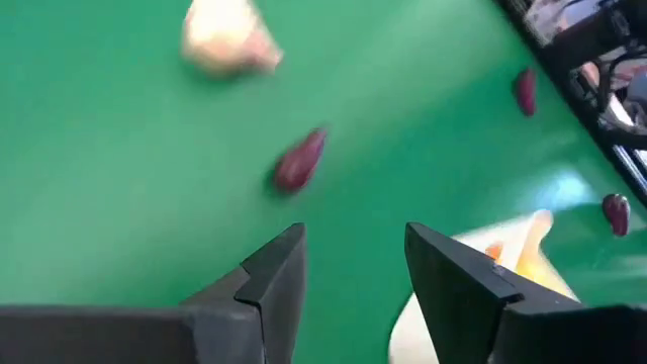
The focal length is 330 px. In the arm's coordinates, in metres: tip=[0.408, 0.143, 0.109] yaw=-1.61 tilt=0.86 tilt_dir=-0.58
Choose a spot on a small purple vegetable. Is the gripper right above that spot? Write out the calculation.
Small purple vegetable: pixel (299, 160)
Going straight down, the gripper lands at: (252, 271)
Error right in the image ≈ 0.017 m
Error up in the image ≈ 0.067 m
Image right, in the arm's axes = (cos(yaw), sin(yaw)) = (cos(-1.61), sin(-1.61)) = (-0.039, -0.999)
Image up, in the arm's axes = (-sin(yaw), cos(yaw)) = (0.999, -0.039)
Move = error right × image right + error up × image up = 0.017 × (-0.039, -0.999) + 0.067 × (0.999, -0.039) = (0.066, -0.020) m
New position = tip + move = (0.408, 0.143) + (0.066, -0.020) = (0.474, 0.123) m
Distance to move = √(0.066² + (-0.020)²) = 0.069 m
Lined up (within 0.02 m)? 0.069 ≥ 0.02, so no
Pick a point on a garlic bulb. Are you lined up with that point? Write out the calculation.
Garlic bulb: pixel (226, 43)
Going straight down, the gripper lands at: (252, 271)
Error right in the image ≈ -0.038 m
Error up in the image ≈ 0.129 m
Image right, in the arm's axes = (cos(yaw), sin(yaw)) = (cos(-1.61), sin(-1.61)) = (-0.039, -0.999)
Image up, in the arm's axes = (-sin(yaw), cos(yaw)) = (0.999, -0.039)
Move = error right × image right + error up × image up = -0.038 × (-0.039, -0.999) + 0.129 × (0.999, -0.039) = (0.130, 0.033) m
New position = tip + move = (0.408, 0.143) + (0.130, 0.033) = (0.538, 0.176) m
Distance to move = √(0.130² + 0.033²) = 0.134 m
Lined up (within 0.02 m)? 0.134 ≥ 0.02, so no
